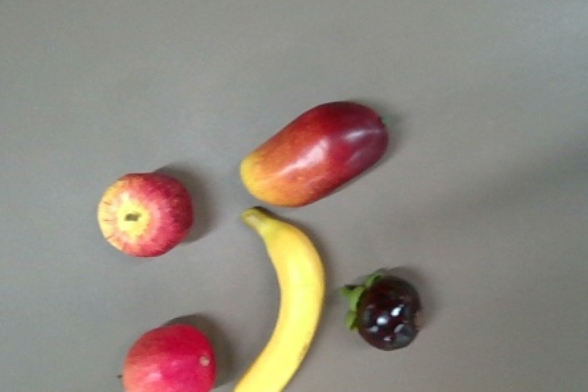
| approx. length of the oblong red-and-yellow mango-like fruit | 117 mm |
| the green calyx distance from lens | 432 mm |
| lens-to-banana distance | 440 mm |
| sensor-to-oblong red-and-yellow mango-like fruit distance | 388 mm |
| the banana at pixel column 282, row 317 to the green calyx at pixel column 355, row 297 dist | 65 mm |
